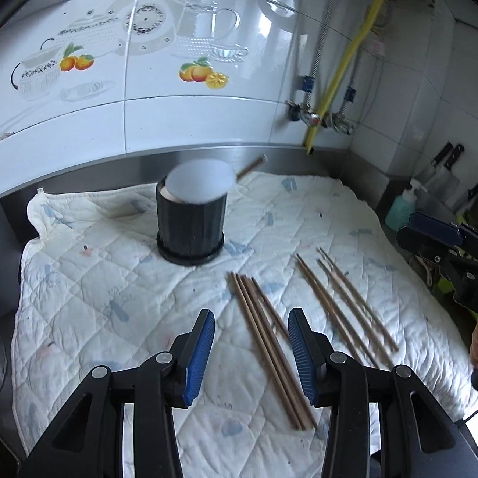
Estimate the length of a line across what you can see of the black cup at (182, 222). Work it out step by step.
Real span ≈ 9.8 cm
Edge pixels: (157, 221), (222, 225)
Span in the image = √((222 − 157)² + (225 − 221)²) = 65 px
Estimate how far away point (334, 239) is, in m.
0.46
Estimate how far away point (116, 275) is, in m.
0.30
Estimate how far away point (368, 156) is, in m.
0.60
